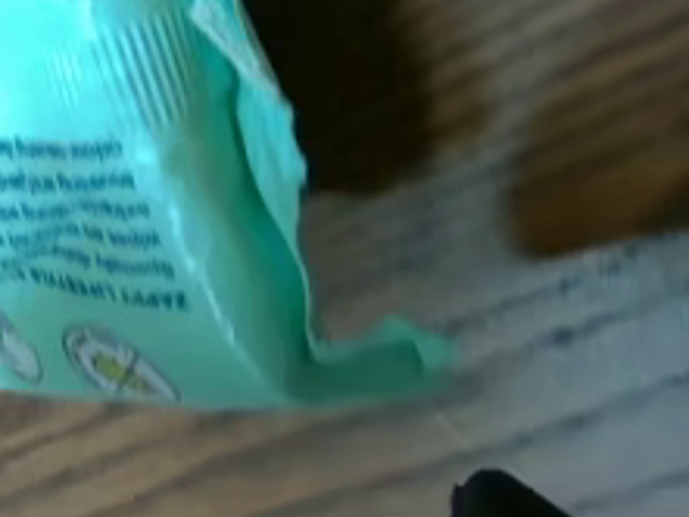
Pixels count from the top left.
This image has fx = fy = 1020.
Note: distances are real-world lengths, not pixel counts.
[INFO] distance from pixel (366, 425) to pixel (32, 481): 0.064 m
[INFO] pixel (144, 260) z-depth: 0.085 m
[INFO] point-to-point distance pixel (625, 288)–pixel (687, 434): 0.020 m
[INFO] distance camera to pixel (625, 288): 0.114 m
